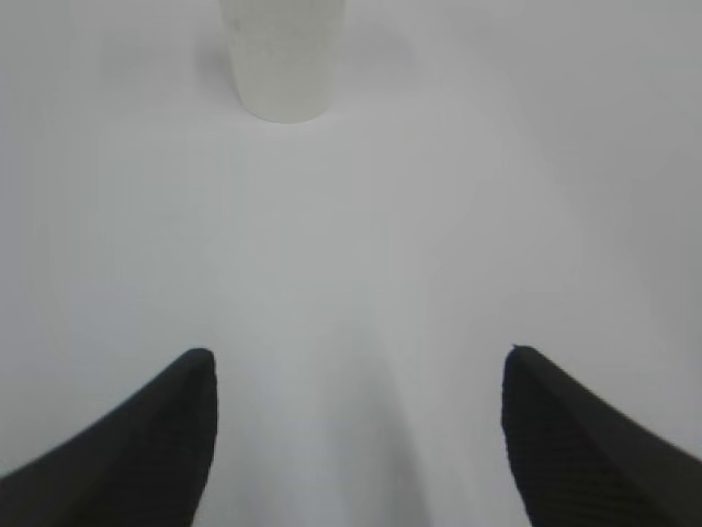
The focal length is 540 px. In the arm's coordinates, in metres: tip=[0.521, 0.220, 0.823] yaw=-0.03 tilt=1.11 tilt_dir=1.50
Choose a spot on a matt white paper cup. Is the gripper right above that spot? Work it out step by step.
Matt white paper cup: pixel (283, 41)
Where the gripper would land: (342, 486)
Error right in the image ≈ -0.034 m
Error up in the image ≈ 0.181 m
Image right, in the arm's axes = (cos(yaw), sin(yaw)) = (cos(-0.03), sin(-0.03)) = (1.000, -0.030)
Image up, in the arm's axes = (-sin(yaw), cos(yaw)) = (0.030, 1.000)
Move = error right * image right + error up * image up = -0.034 * (1.000, -0.030) + 0.181 * (0.030, 1.000) = (-0.029, 0.182) m
Target = tip + move = (0.521, 0.220) + (-0.029, 0.182) = (0.492, 0.402) m
Distance to move = sqrt((-0.029)^2 + 0.182^2) = 0.184 m
Lined up (within 0.02 m)? 0.184 >= 0.02, so no
